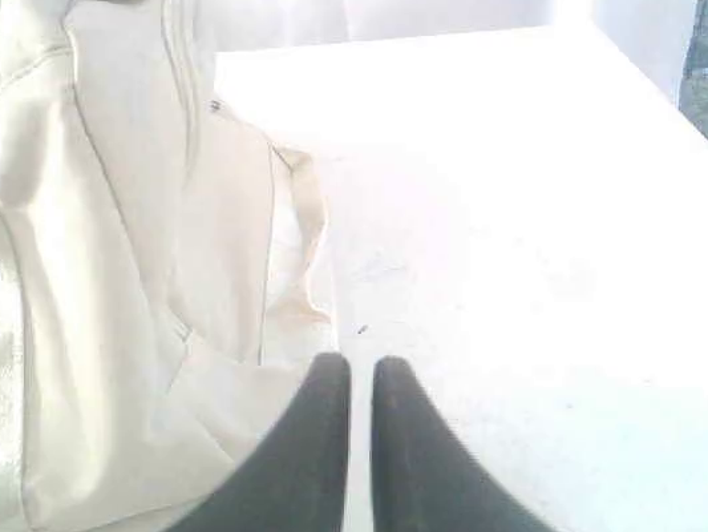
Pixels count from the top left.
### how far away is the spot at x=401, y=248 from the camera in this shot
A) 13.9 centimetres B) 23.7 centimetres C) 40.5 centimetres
C

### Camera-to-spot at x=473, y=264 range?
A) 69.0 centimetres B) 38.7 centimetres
B

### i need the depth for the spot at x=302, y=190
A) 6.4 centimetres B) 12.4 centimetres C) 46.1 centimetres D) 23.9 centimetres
C

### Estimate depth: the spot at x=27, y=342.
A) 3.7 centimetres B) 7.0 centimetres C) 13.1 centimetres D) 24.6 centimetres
D

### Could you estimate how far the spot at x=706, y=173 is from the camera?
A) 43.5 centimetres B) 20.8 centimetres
A

